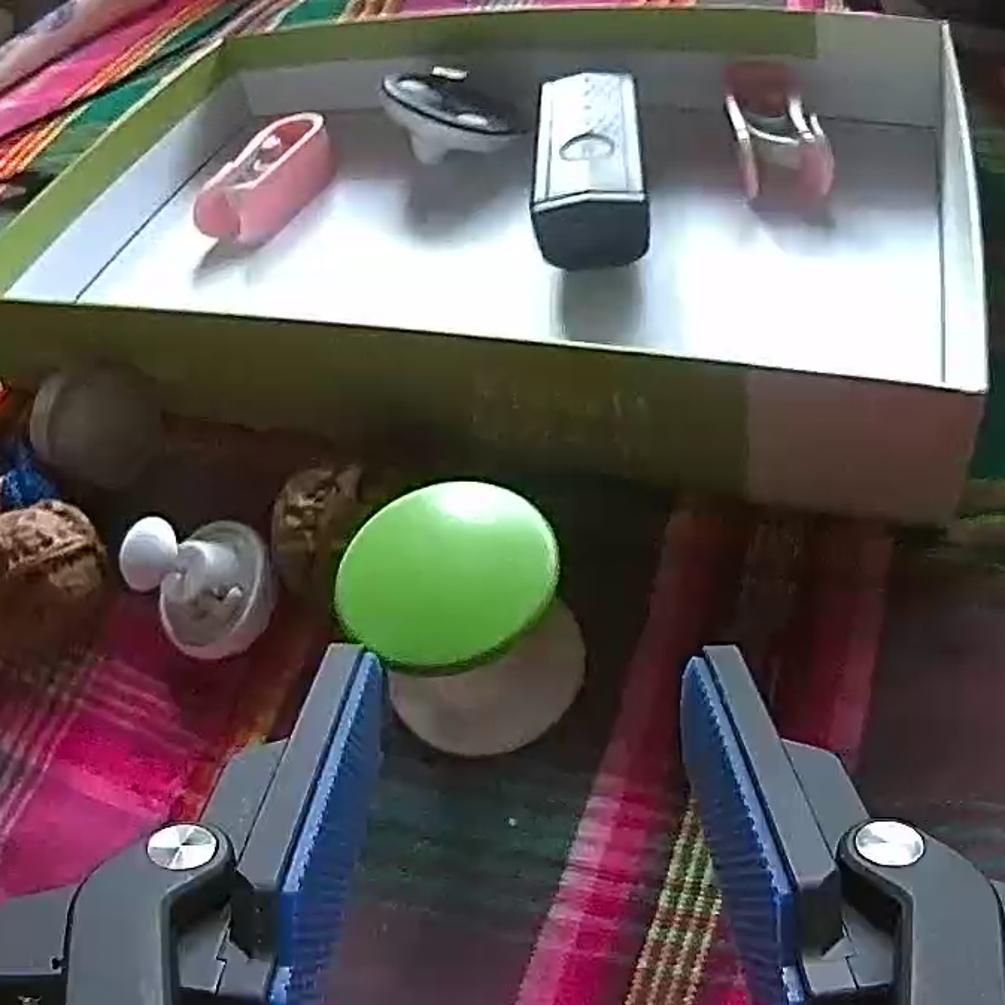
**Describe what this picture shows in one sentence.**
A gripper with blue-lined jaws reaches toward a green-topped, mushroom-shaped object on a striped cloth, with walnuts and a small white object to the left and an open box holding several items behind.

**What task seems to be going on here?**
Picking up objects, perhaps to sort into the box

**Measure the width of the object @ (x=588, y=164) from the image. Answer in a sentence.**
A gripper closing on the object @ (x=588, y=164) needs an opening of about 26 millimetres.

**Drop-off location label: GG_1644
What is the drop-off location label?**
GG_1644

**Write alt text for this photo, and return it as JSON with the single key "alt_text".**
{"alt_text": "Gripper jaws open near a green-topped object on a colourful striped cloth, in front of a shallow open box of small items"}

